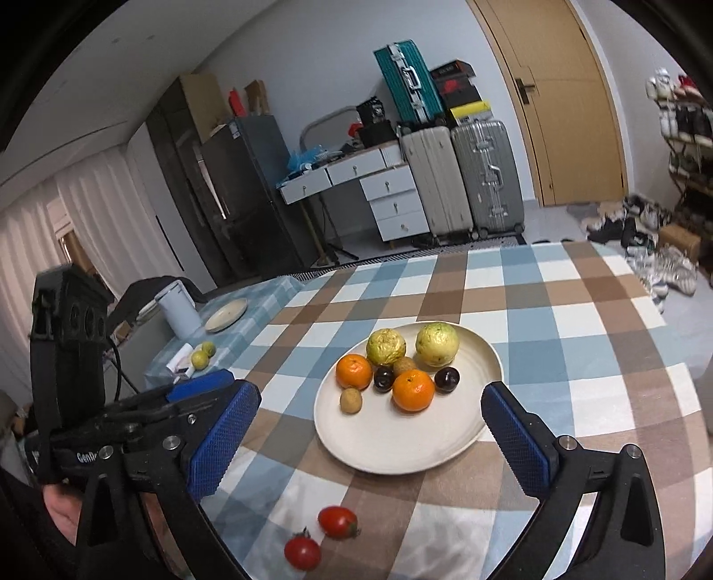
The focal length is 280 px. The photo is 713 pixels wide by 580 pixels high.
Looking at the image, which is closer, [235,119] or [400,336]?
[400,336]

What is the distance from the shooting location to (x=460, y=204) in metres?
1.671

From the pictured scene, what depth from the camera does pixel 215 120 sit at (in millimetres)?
1877

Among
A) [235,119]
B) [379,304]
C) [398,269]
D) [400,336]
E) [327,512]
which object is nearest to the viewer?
[327,512]

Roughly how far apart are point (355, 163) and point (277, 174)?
30.73 inches

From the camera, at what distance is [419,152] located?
153.9 centimetres

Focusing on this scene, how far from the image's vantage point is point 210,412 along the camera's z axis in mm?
79

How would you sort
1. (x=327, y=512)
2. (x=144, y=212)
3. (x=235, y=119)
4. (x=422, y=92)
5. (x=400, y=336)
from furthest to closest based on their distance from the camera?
1. (x=144, y=212)
2. (x=235, y=119)
3. (x=422, y=92)
4. (x=400, y=336)
5. (x=327, y=512)

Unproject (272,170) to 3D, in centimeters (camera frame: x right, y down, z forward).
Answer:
(-81.7, -116.5, 200.0)

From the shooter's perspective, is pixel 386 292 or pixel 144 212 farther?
pixel 144 212

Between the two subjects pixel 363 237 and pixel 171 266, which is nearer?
pixel 363 237

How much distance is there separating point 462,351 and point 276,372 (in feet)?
0.920

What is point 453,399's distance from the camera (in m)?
0.257

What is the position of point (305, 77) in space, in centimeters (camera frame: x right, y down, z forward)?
(-57.2, -205.2, 174.3)

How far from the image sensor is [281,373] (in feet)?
1.313

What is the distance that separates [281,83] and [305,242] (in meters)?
1.626

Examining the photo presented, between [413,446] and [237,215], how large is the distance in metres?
2.566

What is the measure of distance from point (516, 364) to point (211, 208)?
115.49 inches

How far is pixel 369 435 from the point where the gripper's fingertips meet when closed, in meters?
0.156

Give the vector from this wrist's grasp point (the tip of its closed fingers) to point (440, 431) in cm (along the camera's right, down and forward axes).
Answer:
(6.5, 7.9, 10.4)

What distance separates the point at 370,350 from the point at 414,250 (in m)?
1.766

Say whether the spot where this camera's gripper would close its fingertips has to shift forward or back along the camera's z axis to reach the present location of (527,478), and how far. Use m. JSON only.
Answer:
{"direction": "back", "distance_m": 0.067}

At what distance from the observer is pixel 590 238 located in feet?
4.033

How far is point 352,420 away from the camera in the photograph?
0.277 m

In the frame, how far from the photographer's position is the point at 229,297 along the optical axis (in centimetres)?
122.9

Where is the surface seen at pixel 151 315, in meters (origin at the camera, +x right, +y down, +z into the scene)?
(-1.120, 0.035, 1.074)

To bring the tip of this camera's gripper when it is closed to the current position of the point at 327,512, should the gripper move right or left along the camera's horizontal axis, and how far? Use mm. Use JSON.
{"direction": "left", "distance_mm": 35}
